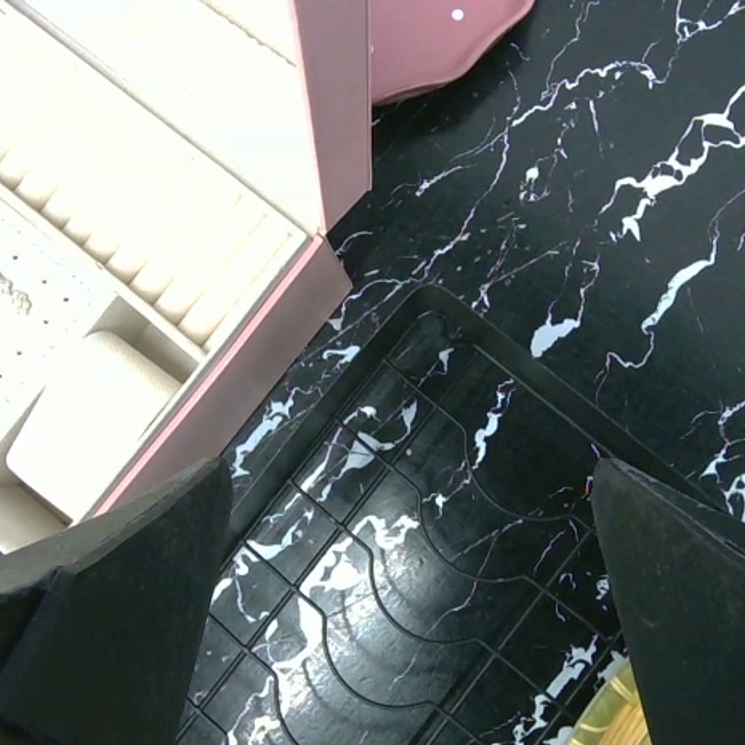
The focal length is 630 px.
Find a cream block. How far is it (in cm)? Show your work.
Pixel: (106, 393)
Edges: (34, 489), (137, 352)
Span in pixels = √((137 - 34)² + (489 - 352)²) = 171 px
Real span ≈ 6.8 cm
Depth = focal length · real span / span in pixels = 630 · 6.8 / 171 = 25.1 cm
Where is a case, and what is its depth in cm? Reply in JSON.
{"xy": [127, 180], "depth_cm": 26.2}
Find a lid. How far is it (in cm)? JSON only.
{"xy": [258, 80], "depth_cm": 20.7}
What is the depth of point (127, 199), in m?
0.261
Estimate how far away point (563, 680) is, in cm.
29.9
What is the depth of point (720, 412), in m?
0.306
